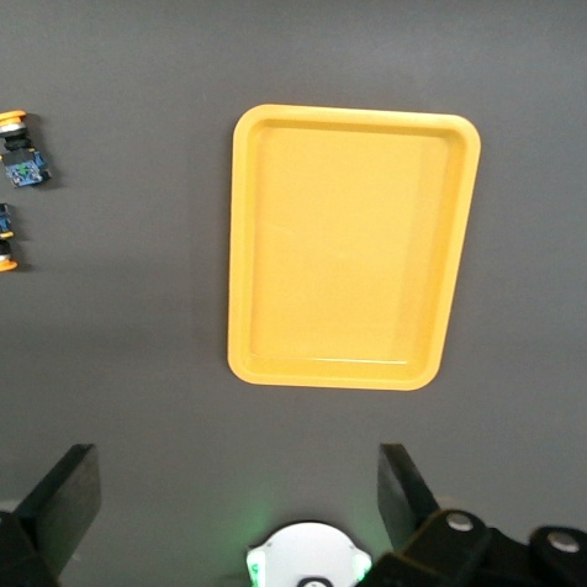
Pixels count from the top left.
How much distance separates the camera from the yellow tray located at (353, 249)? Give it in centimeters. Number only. 57.8
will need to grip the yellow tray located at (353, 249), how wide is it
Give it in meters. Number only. 0.268
